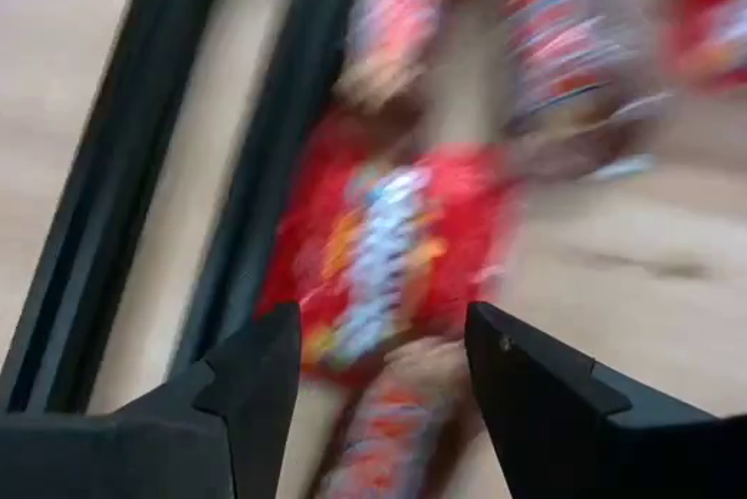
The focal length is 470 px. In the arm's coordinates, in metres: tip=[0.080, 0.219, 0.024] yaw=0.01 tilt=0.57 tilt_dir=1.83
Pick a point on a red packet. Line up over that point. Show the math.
Red packet: pixel (387, 262)
Where the gripper would land: (397, 328)
Offset right in the image ≈ -0.003 m
Offset up in the image ≈ 0.019 m
Image right, in the arm's axes = (cos(yaw), sin(yaw)) = (cos(0.01), sin(0.01)) = (1.000, 0.010)
Image up, in the arm's axes = (-sin(yaw), cos(yaw)) = (-0.010, 1.000)
Move = offset right × image right + offset up × image up = -0.003 × (1.000, 0.010) + 0.019 × (-0.010, 1.000) = (-0.003, 0.019) m
Goal = tip + move = (0.080, 0.219) + (-0.003, 0.019) = (0.077, 0.238) m
Distance to move = √((-0.003)² + 0.019²) = 0.019 m
Already lined up (within 0.02 m)? 0.019 < 0.02, so yes
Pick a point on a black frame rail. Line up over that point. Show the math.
Black frame rail: pixel (250, 184)
Where the gripper would land: (397, 328)
Offset right in the image ≈ -0.045 m
Offset up in the image ≈ 0.045 m
Image right, in the arm's axes = (cos(yaw), sin(yaw)) = (cos(0.01), sin(0.01)) = (1.000, 0.010)
Image up, in the arm's axes = (-sin(yaw), cos(yaw)) = (-0.010, 1.000)
Move = offset right × image right + offset up × image up = -0.045 × (1.000, 0.010) + 0.045 × (-0.010, 1.000) = (-0.045, 0.045) m
Goal = tip + move = (0.080, 0.219) + (-0.045, 0.045) = (0.035, 0.264) m
Distance to move = √((-0.045)² + 0.045²) = 0.064 m
Already lined up (within 0.02 m)? 0.064 ≥ 0.02, so no
